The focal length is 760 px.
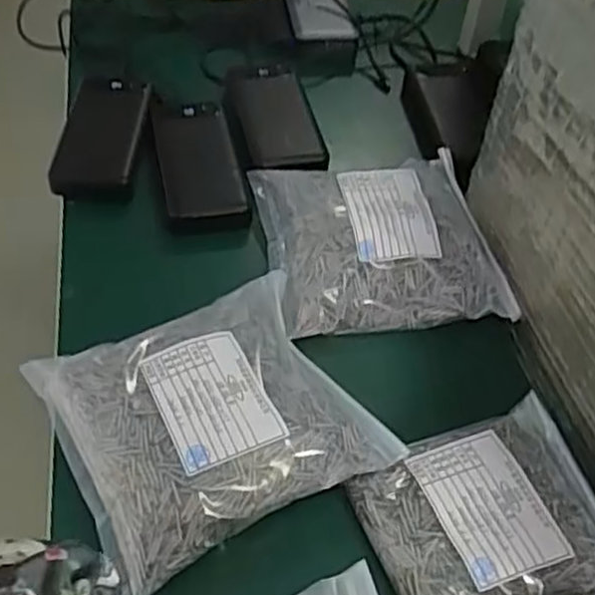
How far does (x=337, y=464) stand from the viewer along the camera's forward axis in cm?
49.5

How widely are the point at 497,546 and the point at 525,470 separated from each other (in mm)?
68

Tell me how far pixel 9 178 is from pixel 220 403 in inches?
47.99

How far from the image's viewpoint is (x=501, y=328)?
62.1 cm

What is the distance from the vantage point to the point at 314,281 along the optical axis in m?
0.606

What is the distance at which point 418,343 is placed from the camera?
0.627 meters

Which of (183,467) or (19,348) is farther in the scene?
(19,348)

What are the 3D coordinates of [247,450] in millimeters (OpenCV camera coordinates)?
(-32, 98, 480)

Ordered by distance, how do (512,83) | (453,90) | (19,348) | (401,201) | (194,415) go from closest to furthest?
(194,415) → (512,83) → (401,201) → (453,90) → (19,348)

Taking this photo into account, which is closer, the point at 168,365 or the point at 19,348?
the point at 168,365

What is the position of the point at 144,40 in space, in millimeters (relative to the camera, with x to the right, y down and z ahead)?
(-181, -302, 901)

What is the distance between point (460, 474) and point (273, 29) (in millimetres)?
609

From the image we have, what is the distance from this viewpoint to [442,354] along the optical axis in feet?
2.068

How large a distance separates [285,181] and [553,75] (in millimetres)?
260

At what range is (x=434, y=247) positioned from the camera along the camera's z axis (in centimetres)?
62.8

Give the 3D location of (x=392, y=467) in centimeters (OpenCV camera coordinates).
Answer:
(6.4, 11.5, 50.6)

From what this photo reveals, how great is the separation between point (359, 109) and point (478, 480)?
0.490 metres

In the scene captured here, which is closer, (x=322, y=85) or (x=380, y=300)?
(x=380, y=300)

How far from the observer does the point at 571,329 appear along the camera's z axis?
0.541m

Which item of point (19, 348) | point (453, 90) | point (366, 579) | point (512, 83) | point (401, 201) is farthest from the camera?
point (19, 348)

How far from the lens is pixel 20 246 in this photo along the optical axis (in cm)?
163.0

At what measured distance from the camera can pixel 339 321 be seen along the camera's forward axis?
601 mm

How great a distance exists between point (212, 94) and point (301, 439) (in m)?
0.464
